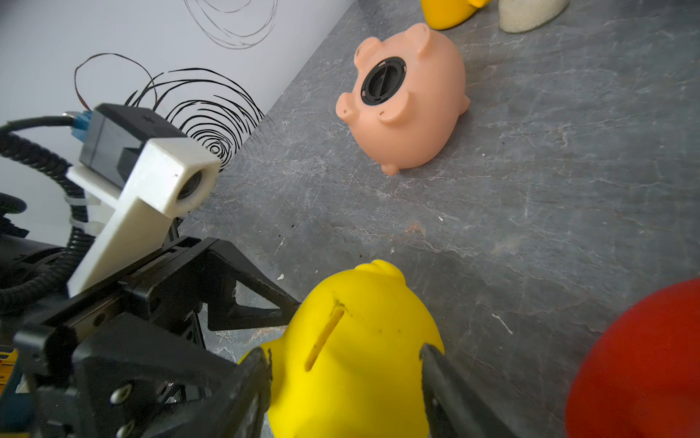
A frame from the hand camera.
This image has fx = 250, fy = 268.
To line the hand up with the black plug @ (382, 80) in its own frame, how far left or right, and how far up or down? 1.3 in right and 3.6 in up.
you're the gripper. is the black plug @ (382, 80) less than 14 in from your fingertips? Yes.
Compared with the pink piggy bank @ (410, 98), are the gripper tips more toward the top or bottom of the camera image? Bottom.
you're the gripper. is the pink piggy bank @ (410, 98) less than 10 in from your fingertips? Yes.
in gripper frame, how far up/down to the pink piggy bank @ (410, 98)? 3.2 in up.
